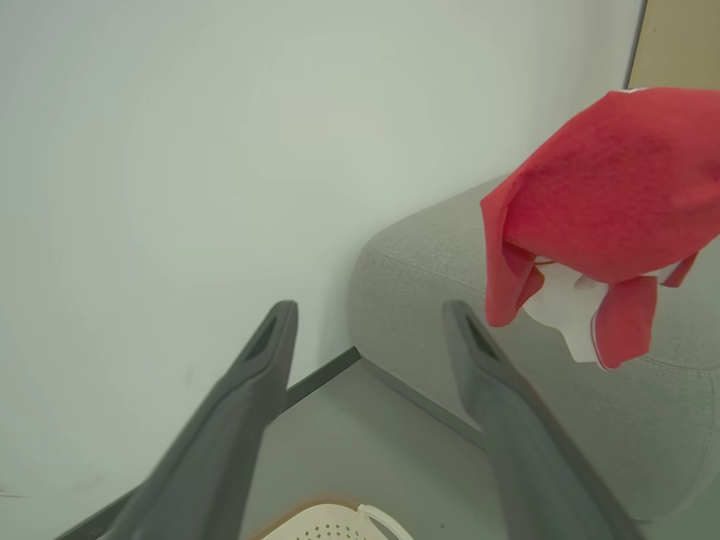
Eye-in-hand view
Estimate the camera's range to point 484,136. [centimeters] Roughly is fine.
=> Approx. 89 cm.
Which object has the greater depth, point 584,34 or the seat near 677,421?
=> Point 584,34.
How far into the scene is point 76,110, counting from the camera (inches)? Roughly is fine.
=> Approx. 14 in.
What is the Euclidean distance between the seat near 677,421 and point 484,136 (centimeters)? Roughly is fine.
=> Approx. 73 cm.
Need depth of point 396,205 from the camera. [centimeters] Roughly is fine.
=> Approx. 75 cm.
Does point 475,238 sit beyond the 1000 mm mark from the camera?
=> No.
